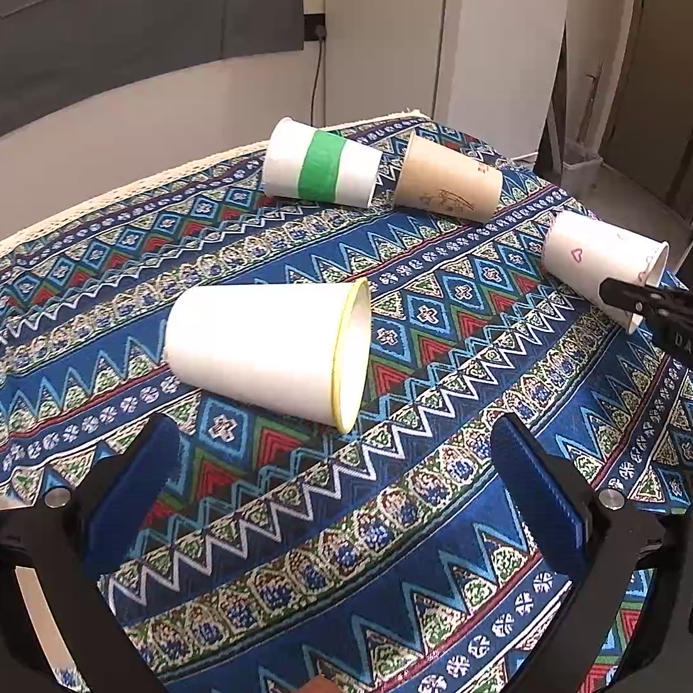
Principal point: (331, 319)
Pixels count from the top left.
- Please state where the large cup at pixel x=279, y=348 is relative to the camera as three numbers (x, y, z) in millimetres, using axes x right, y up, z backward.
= (-21, -16, -155)
